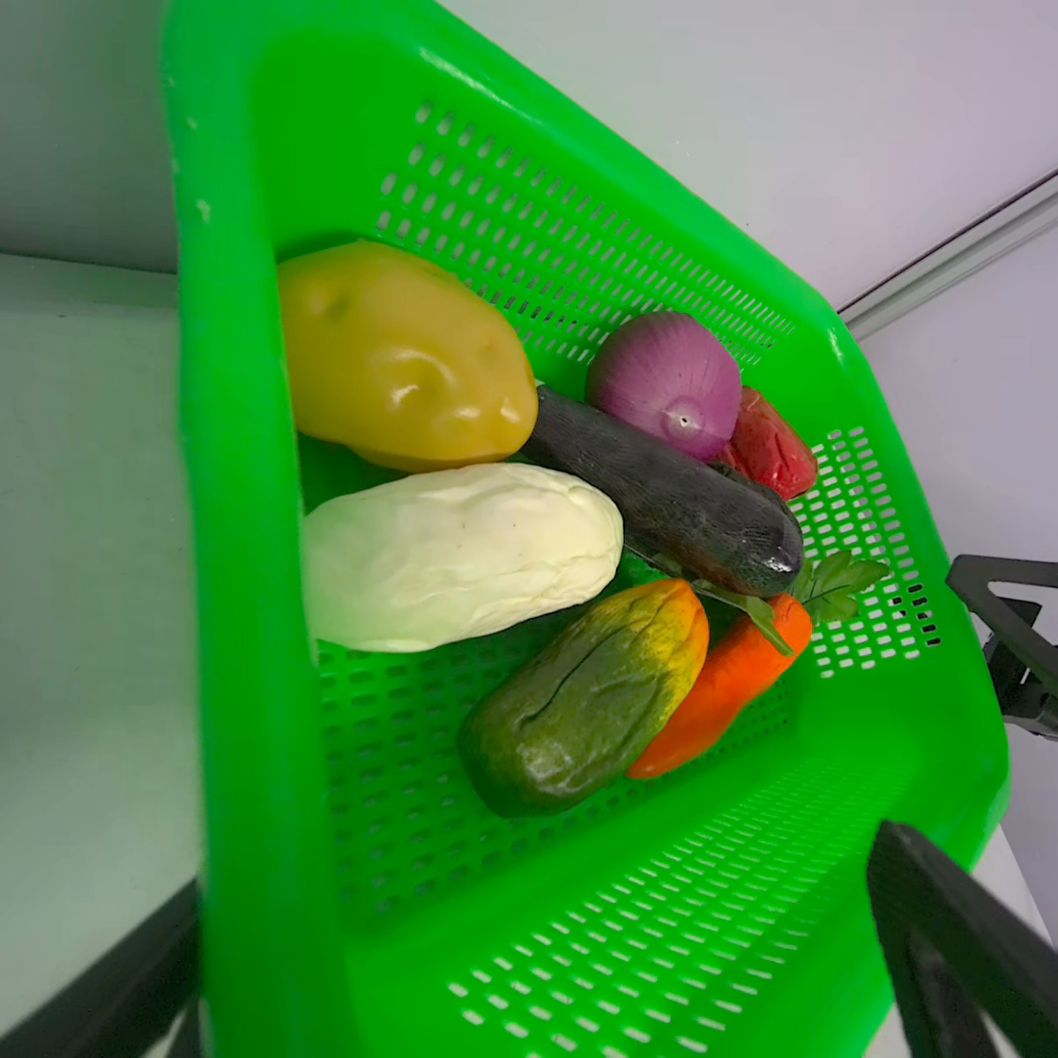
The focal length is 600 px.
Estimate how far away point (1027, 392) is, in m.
0.533
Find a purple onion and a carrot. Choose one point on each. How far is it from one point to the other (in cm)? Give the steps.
Purple onion: at (661, 372), depth ~ 26.2 cm
Carrot: at (743, 663), depth ~ 27.6 cm
Offset across the image ~ 12.9 cm
Depth offset = 27.6 - 26.2 = 1.4 cm
Total distance = sqrt(offset across the image**2 + depth offset**2) = sqrt(12.9**2 + 1.4**2) = 13.0 cm
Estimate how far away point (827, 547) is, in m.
0.361
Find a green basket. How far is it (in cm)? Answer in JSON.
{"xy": [661, 920], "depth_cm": 18.0}
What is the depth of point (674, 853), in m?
0.216
